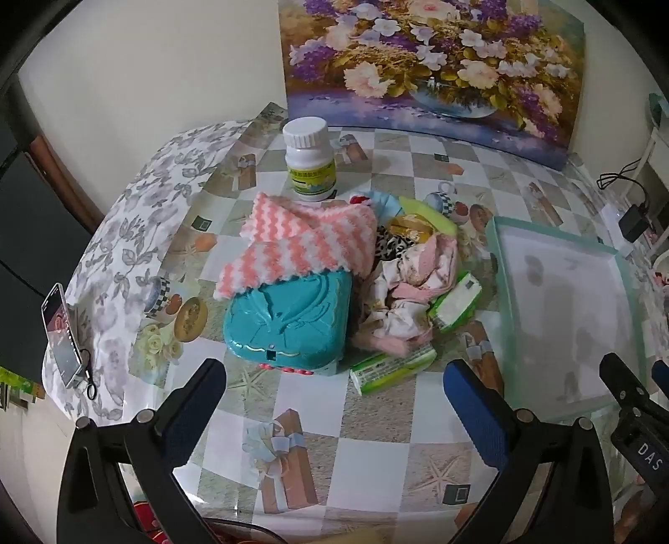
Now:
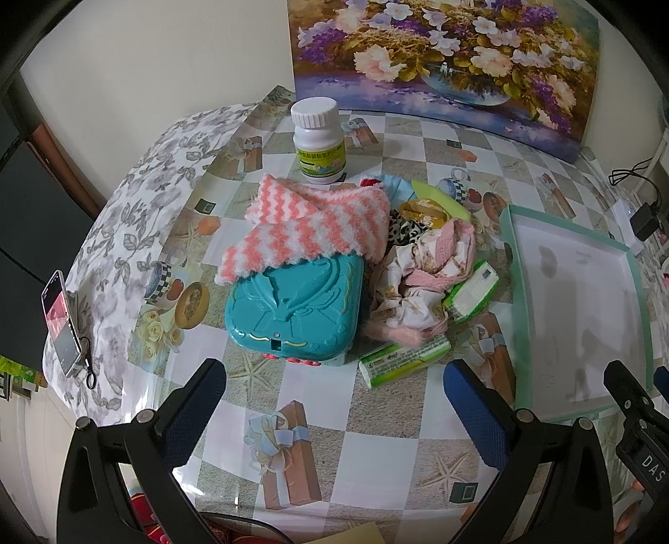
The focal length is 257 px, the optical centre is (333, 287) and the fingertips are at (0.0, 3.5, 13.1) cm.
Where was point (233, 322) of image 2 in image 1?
[231, 335]
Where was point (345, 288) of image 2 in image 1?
[334, 303]
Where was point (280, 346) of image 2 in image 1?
[275, 356]
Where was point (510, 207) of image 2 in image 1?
[496, 218]
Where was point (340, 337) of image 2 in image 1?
[330, 348]
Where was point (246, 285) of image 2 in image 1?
[243, 300]
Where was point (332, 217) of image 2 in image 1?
[322, 235]
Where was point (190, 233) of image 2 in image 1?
[187, 249]
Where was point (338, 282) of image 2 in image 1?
[327, 297]
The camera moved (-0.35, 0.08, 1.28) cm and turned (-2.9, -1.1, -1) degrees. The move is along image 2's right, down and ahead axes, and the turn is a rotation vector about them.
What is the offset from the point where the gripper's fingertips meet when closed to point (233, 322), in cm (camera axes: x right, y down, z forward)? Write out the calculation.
In image 1: (231, 335)
Lens distortion: small
With the camera's turn undone = (231, 335) rotated by (2.9, 1.1, 1) degrees = (237, 320)
Parallax in x = 237 - 233 = 4 px, too small to triangulate
Depth ≈ 14.7 cm
Right of the camera ≈ -6.1 cm
Down from the camera ≈ 2.1 cm
Offset = (right, down, depth) - fingertips = (-6.1, 2.1, 14.7) - (0.0, 3.5, 13.1) = (-6.1, -1.4, 1.6) cm
Would the fingertips close on that exact spot? no
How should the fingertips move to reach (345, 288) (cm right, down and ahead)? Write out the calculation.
In image 1: (334, 303)
Lens distortion: small
With the camera's turn undone = (334, 303) rotated by (2.9, 1.1, 1) degrees = (339, 290)
Parallax in x = 339 - 345 = -6 px, too small to triangulate
Depth ≈ 15.0 cm
Right of the camera = (x - centre x) × depth / focal length = (345 - 333) × 15.0 / 257 = 0.7 cm
Down from the camera = (y - centre y) × depth / focal length = (288 - 287) × 15.0 / 257 = 0.1 cm
Offset = (right, down, depth) - fingertips = (0.7, 0.1, 15.0) - (0.0, 3.5, 13.1) = (0.7, -3.4, 1.9) cm
Would the fingertips close on that exact spot? no
